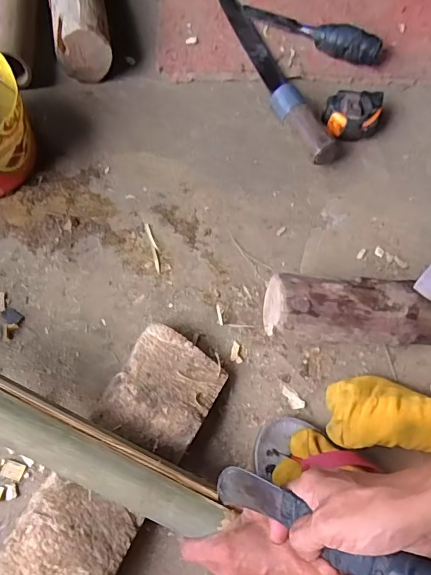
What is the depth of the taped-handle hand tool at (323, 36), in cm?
61.4
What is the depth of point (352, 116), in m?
0.568
